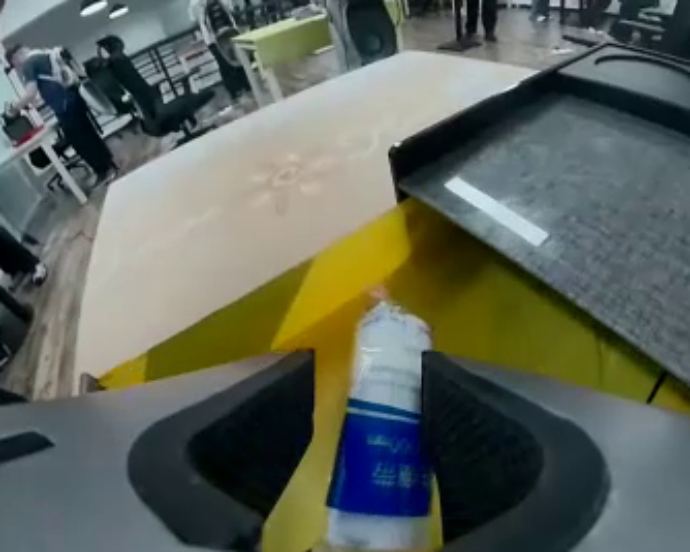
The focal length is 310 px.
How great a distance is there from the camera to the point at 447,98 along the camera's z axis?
330 mm

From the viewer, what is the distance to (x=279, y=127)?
38.4 centimetres

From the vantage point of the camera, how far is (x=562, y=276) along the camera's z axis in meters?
0.098

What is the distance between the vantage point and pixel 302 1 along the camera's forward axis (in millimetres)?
3850

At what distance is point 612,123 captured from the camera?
13.1 cm

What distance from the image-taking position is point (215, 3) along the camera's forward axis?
2335 mm

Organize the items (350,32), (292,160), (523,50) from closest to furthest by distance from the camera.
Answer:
(292,160)
(350,32)
(523,50)

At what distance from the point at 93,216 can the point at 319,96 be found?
2766mm

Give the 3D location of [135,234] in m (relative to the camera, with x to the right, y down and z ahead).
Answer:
(-0.220, -0.034, 0.296)

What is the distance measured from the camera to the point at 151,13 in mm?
3382

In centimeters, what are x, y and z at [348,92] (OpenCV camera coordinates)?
(0.2, -27.8, 42.1)

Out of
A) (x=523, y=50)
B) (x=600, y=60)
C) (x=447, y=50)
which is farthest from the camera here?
(x=447, y=50)

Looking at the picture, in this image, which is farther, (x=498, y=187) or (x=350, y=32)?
(x=350, y=32)

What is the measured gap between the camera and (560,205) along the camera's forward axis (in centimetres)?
11.3

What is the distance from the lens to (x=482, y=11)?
8.987ft

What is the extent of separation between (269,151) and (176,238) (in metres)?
0.147

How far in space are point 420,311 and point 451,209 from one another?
0.058 meters

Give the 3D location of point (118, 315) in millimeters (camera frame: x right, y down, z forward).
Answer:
(-178, 38, 225)

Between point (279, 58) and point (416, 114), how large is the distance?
6.385 ft

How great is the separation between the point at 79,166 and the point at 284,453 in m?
4.200

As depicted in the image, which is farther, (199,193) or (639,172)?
(199,193)

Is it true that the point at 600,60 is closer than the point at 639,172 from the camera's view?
No

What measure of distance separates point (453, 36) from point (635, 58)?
4.390 meters
